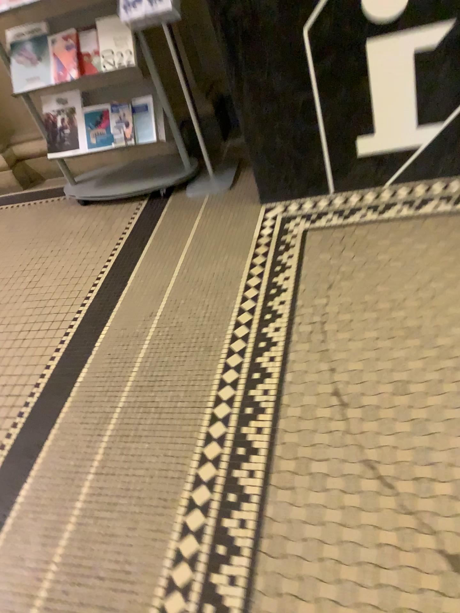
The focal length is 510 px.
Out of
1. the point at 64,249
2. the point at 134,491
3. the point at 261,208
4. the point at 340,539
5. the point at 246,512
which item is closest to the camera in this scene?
the point at 340,539

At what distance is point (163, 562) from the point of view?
1.17 m

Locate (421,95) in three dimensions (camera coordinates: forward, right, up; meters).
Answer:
(1.77, 0.67, 0.71)

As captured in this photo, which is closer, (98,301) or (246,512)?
(246,512)

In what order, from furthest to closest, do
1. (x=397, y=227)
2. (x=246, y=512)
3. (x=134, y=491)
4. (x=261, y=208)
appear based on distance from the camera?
(x=261, y=208)
(x=397, y=227)
(x=134, y=491)
(x=246, y=512)

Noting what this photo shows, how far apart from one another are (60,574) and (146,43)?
231 centimetres

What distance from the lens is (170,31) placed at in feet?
7.88

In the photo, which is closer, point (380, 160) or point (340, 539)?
point (340, 539)

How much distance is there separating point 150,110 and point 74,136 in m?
0.41

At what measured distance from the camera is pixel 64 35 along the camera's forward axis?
86.3 inches

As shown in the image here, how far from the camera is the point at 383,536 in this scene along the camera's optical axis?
1.07 m

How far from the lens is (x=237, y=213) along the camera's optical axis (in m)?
2.17

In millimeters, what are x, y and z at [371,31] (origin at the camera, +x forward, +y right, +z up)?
(1649, 464, 876)

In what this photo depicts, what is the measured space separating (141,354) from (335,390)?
0.67 metres

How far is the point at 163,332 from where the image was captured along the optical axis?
5.77ft

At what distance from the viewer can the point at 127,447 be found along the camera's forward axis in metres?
1.44

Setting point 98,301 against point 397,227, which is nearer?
point 397,227

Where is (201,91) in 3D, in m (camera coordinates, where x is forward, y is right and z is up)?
(2.72, -0.15, 1.12)

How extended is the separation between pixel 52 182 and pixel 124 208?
68 cm

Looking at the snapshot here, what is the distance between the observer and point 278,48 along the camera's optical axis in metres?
1.74

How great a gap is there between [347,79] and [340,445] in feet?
4.13

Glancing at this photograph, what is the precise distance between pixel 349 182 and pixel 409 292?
0.66 meters

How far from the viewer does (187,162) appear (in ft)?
8.27
